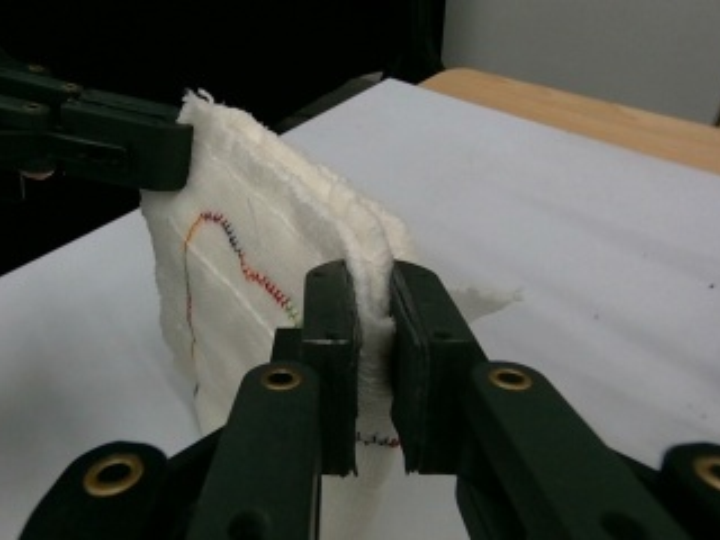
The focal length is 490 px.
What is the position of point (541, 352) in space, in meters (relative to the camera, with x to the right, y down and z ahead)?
(0.090, 0.041, 0.250)

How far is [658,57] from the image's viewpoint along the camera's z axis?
4.128ft

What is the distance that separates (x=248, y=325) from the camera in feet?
0.440

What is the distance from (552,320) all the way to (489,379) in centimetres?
21.2

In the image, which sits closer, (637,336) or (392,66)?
(637,336)

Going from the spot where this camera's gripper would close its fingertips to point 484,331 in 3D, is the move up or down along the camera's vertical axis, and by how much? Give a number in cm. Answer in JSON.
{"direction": "down", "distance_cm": 2.6}

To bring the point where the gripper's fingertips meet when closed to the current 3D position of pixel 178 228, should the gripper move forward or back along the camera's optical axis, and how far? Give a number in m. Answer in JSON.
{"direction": "forward", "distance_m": 0.049}

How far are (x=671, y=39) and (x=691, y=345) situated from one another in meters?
1.282

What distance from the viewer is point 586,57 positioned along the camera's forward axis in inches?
54.37

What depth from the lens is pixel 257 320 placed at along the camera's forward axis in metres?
0.130

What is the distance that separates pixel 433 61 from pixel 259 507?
1557 millimetres

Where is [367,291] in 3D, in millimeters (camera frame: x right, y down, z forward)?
(1, 4, 101)

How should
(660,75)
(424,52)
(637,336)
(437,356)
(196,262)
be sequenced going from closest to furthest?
(437,356)
(196,262)
(637,336)
(660,75)
(424,52)

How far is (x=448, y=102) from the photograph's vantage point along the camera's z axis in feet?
1.514

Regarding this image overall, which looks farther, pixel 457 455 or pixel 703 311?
pixel 703 311

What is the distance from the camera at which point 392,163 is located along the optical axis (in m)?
0.399

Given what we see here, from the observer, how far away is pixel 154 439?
9.38 inches

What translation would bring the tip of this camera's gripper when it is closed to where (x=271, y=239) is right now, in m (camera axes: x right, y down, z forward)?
(-0.024, -0.014, 0.015)

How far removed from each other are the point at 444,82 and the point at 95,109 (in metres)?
0.449

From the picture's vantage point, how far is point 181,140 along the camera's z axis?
0.518 feet

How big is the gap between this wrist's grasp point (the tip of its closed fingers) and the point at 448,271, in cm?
19.4

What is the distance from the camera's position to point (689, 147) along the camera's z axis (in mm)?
387

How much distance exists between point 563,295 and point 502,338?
0.046 metres

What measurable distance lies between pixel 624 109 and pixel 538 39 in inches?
45.82

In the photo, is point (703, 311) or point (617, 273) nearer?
point (703, 311)

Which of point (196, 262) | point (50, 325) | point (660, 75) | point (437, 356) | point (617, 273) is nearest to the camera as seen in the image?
point (437, 356)

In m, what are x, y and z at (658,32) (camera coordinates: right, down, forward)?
(0.719, -0.575, 1.229)
